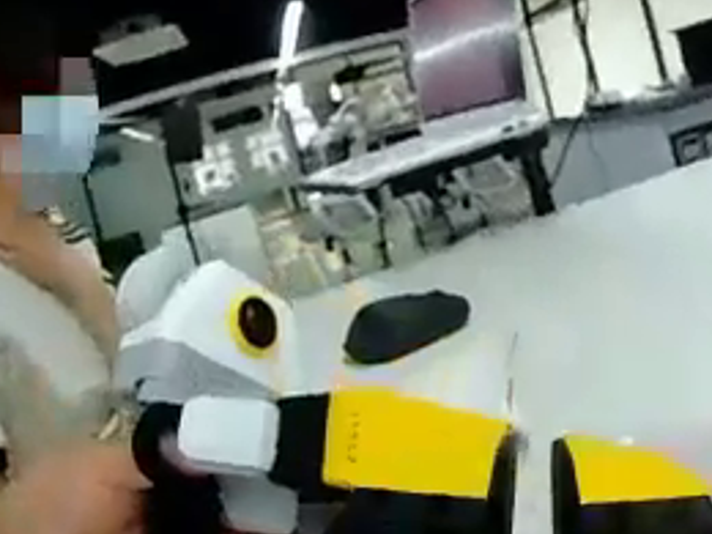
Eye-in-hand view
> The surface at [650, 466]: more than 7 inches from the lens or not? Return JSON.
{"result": false}
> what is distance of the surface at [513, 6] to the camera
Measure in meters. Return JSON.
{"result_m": 0.634}
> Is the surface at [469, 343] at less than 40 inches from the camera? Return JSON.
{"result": true}
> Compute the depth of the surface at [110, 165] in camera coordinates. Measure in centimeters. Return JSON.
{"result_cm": 529.3}
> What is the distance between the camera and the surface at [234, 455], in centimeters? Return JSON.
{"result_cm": 14.9}
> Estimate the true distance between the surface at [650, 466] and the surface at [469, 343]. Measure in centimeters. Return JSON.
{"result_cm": 32.1}
